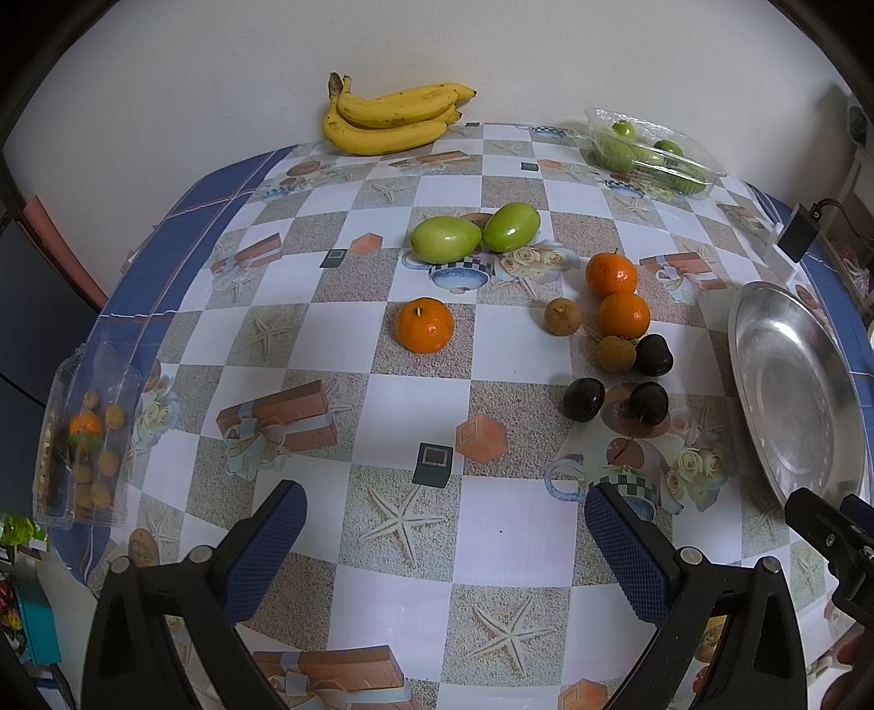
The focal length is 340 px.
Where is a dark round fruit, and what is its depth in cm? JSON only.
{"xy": [584, 395], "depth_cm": 17.7}
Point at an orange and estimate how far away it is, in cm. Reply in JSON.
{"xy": [426, 326], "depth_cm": 19.7}
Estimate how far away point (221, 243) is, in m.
0.31
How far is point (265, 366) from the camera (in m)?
0.23
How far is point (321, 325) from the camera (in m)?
0.24
